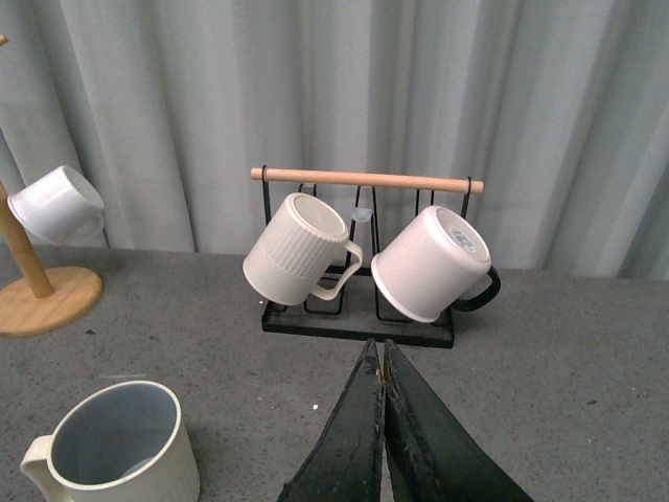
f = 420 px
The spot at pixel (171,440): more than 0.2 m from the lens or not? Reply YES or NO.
YES
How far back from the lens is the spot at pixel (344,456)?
Looks like 6.4 cm.
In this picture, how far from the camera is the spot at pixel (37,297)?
Its depth is about 52.9 cm.
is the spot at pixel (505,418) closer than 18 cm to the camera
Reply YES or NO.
NO
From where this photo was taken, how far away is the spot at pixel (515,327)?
It's roughly 50.9 cm from the lens.
